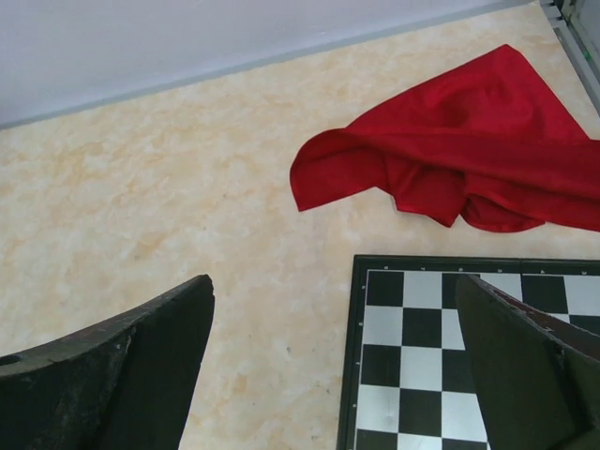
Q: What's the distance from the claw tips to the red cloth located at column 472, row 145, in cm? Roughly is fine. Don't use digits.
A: Thirty-one centimetres.
